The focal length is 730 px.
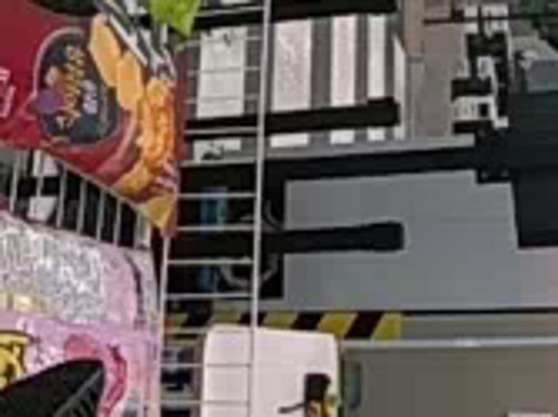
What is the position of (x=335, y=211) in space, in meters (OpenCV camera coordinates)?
(0.182, 0.009, 2.258)

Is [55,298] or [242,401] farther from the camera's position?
[242,401]

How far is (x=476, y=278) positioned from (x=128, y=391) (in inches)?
69.64

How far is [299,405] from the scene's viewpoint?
4.068ft

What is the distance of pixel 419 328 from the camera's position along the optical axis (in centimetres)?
214.1

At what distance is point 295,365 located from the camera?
124.7 cm

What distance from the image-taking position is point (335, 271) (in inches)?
87.77

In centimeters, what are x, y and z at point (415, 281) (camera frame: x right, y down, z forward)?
(41.6, 22.1, 216.0)

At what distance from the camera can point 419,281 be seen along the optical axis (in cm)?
215.5

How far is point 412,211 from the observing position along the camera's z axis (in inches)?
86.17

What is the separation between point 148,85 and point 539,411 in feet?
5.865

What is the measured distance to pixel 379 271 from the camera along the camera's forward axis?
7.202 ft

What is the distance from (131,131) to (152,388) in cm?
16.6

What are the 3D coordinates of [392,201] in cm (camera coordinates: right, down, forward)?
(35.4, -2.1, 221.2)

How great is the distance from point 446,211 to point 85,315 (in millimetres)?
1830

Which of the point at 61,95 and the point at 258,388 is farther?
the point at 258,388

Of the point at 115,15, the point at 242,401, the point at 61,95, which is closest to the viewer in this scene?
the point at 61,95

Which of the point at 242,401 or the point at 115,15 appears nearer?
the point at 115,15

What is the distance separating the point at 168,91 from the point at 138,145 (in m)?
0.062

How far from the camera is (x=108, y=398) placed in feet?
1.453

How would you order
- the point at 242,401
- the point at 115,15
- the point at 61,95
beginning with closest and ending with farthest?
1. the point at 61,95
2. the point at 115,15
3. the point at 242,401

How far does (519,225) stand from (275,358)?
23.89 inches

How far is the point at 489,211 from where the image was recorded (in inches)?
83.00
